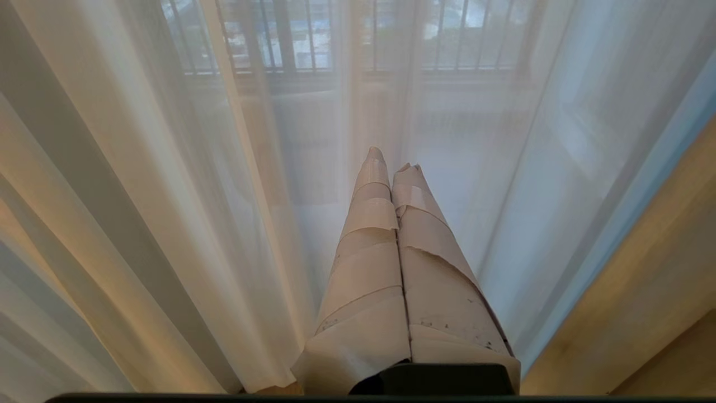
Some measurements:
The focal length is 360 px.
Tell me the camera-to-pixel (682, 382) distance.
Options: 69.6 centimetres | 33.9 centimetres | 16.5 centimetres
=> 69.6 centimetres
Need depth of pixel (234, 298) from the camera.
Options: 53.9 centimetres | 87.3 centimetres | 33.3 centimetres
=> 87.3 centimetres
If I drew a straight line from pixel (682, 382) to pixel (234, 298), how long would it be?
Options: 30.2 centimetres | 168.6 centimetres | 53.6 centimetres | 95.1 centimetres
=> 95.1 centimetres
